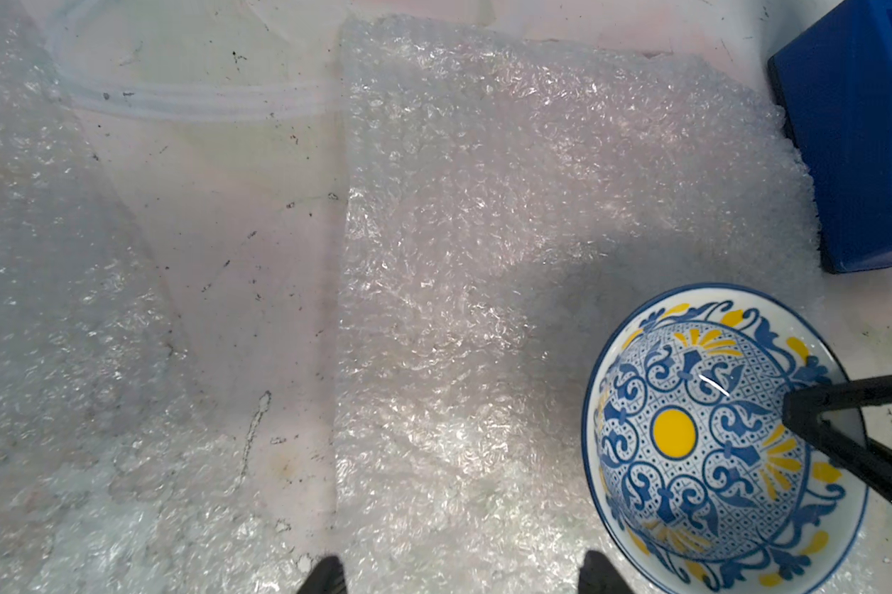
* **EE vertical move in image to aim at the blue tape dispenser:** up
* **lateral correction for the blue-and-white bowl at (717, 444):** right
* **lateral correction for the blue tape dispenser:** right
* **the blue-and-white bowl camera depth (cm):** 23.1
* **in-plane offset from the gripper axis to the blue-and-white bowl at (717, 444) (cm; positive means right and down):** [12.2, 8.1]
